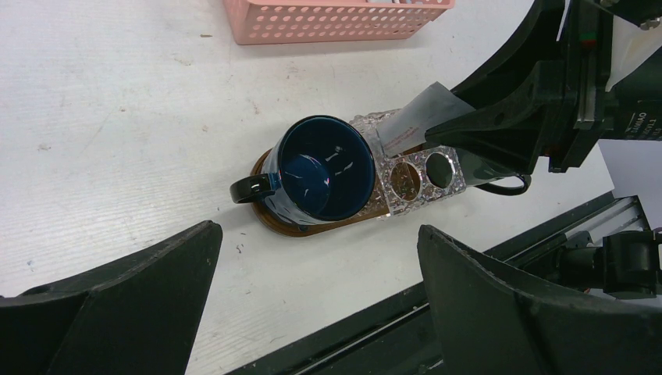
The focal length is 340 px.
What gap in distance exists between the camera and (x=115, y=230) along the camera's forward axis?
303 millimetres

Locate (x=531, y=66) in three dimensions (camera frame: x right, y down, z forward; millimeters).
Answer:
(122, -76, 202)

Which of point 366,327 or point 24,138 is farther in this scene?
point 366,327

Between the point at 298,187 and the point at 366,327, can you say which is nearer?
the point at 298,187

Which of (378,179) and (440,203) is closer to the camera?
(378,179)

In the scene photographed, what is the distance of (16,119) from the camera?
0.288 metres

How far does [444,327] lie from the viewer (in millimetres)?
114

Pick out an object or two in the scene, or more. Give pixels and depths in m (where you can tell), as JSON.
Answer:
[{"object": "tube", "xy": [414, 122], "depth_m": 0.276}, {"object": "tray", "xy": [280, 226]}, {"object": "holder", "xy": [422, 176], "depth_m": 0.327}]

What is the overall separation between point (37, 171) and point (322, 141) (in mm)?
248

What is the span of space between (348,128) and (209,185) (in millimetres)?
156

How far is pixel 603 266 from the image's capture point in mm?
467

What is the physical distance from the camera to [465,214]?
1.600 ft

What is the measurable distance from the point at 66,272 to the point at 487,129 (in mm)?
346

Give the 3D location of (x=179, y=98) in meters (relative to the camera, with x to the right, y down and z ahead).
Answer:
(-0.156, -0.097, 0.349)

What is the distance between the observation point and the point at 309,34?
0.405 m

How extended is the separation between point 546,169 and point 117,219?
2.126 ft

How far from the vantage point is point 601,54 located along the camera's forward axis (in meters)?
0.153

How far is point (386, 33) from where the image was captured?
465 millimetres
